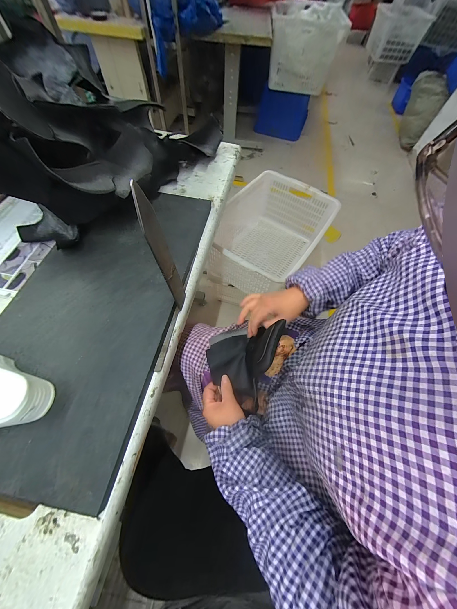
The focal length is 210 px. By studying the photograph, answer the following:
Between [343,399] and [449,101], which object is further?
[449,101]

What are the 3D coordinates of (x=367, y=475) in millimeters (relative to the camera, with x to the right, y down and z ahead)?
(118, 146, 179)

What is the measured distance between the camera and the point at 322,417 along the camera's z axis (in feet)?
0.771

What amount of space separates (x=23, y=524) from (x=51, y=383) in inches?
6.44

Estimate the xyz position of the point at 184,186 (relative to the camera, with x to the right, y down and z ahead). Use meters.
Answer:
(-0.122, -0.324, 0.575)

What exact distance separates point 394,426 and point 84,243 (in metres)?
0.561

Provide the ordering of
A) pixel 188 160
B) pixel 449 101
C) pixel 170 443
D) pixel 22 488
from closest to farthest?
1. pixel 22 488
2. pixel 188 160
3. pixel 170 443
4. pixel 449 101

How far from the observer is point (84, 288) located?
391 millimetres

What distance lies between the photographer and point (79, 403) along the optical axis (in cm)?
30.2

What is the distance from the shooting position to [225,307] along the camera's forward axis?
1.226 meters

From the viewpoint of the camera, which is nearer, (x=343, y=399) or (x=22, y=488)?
(x=343, y=399)

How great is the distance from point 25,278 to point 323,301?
0.584m

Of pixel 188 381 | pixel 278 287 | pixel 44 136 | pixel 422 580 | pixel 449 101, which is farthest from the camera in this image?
pixel 449 101

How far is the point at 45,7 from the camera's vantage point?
52.2 cm

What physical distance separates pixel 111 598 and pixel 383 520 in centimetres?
113.8

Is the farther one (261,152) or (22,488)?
(261,152)

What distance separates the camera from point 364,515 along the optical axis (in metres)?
0.171

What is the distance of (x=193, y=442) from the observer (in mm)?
952

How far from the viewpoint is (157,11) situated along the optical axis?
1.099m

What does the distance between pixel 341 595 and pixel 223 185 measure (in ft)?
2.385

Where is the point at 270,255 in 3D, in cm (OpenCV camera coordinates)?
(21.7, -25.5, 108.4)

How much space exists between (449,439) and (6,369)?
47.8 cm

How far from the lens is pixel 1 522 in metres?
0.258
